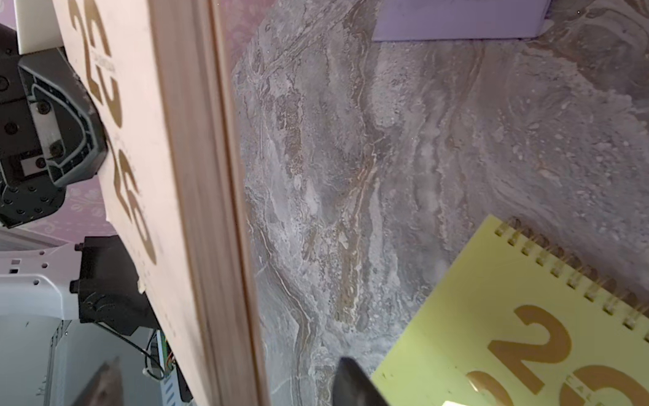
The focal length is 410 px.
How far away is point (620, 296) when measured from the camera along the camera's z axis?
0.257 metres

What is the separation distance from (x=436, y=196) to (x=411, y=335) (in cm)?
9.5

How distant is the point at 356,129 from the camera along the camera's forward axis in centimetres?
41.3

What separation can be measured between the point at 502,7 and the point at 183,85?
1.087ft

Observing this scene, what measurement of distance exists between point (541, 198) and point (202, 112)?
0.876ft

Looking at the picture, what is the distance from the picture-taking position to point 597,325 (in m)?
0.248

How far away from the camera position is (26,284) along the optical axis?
0.374 meters

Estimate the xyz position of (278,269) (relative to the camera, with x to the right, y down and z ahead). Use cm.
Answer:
(-5.1, 6.2, 43.5)

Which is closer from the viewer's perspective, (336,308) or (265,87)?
(336,308)

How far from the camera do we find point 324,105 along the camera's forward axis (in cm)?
45.4

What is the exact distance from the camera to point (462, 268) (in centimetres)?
29.6

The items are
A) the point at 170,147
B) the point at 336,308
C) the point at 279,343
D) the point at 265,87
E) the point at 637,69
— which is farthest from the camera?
the point at 265,87

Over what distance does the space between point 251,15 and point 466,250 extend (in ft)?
1.691

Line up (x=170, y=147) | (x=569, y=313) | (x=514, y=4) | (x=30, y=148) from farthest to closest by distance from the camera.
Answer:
(x=514, y=4), (x=569, y=313), (x=30, y=148), (x=170, y=147)

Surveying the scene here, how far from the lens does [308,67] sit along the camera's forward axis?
0.493 meters

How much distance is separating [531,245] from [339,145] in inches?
7.56

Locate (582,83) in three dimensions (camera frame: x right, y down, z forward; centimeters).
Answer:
(15.2, -7.1, 29.4)

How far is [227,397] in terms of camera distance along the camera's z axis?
0.322 ft

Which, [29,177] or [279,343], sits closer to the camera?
[29,177]

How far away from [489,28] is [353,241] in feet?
0.614

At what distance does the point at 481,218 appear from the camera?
0.312 metres

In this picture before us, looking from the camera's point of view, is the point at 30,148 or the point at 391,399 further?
the point at 391,399

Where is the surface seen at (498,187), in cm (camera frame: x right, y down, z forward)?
(10.9, -1.2, 31.1)
